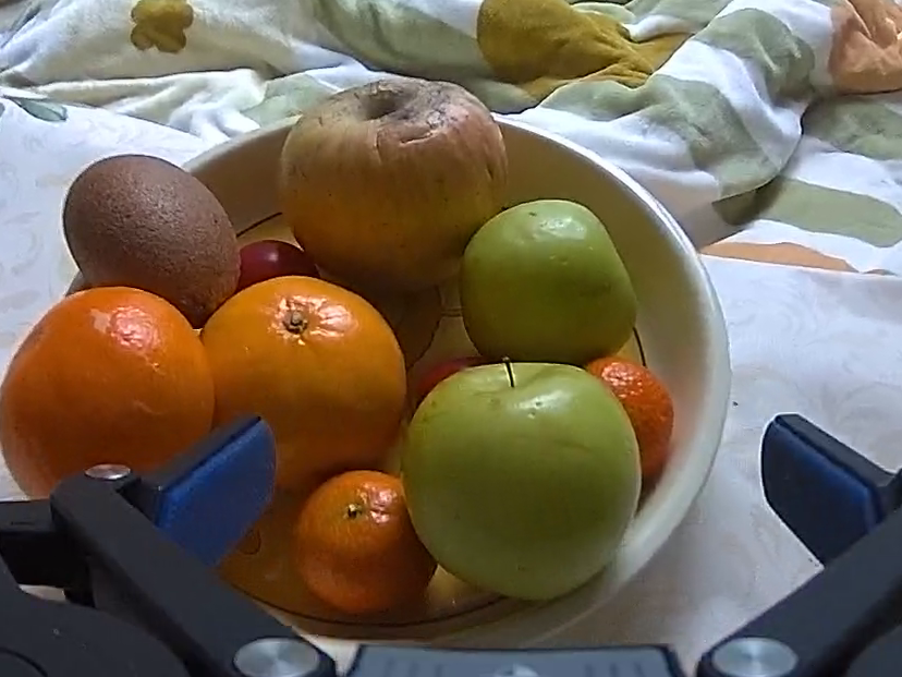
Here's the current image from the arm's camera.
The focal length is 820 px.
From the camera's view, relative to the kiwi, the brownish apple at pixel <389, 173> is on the right.
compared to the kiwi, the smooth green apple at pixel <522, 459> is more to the right in this shot.
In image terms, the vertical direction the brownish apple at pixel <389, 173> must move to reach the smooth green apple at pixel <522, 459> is down.
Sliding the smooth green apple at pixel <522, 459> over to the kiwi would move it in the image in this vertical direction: up.
